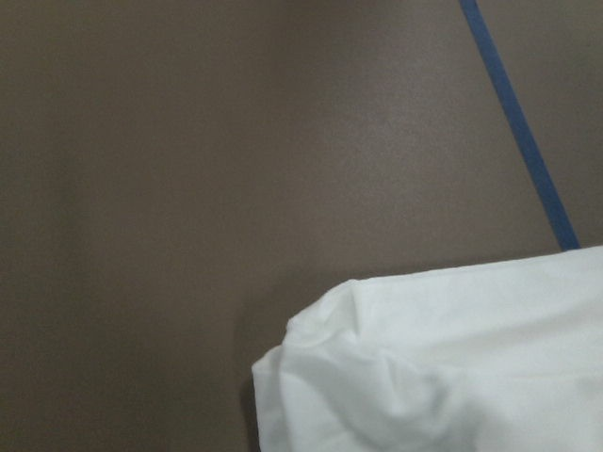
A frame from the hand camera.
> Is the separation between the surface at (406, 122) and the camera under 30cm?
yes
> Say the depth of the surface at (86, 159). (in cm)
20
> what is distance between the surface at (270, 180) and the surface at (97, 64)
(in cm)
11
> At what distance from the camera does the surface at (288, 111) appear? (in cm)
22
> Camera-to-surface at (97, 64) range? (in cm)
22
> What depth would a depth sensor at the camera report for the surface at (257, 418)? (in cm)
17
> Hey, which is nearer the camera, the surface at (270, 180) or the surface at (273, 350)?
surface at (273, 350)
